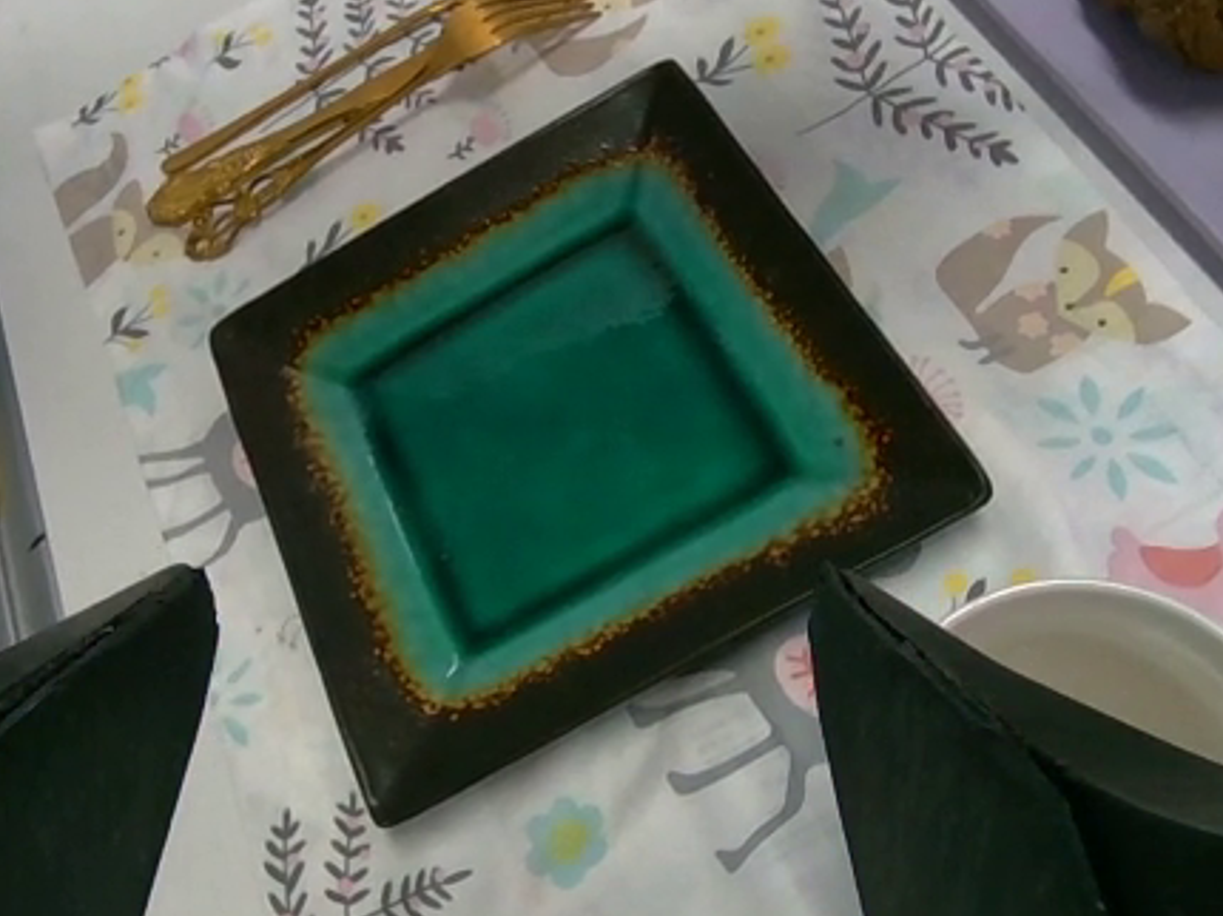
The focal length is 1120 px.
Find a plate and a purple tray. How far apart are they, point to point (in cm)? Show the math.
Plate: at (573, 419), depth ≈ 38.2 cm
Purple tray: at (1198, 143), depth ≈ 35.8 cm
Offset in the image plane ≈ 22.1 cm
Depth offset = 38.2 - 35.8 = 2.4 cm
Straight-line distance = sqrt(offset in the image plane^2 + depth offset^2) = sqrt(22.1^2 + 2.4^2) = 22.2 cm
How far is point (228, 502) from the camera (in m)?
0.423
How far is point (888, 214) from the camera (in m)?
0.382
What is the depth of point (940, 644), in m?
0.119
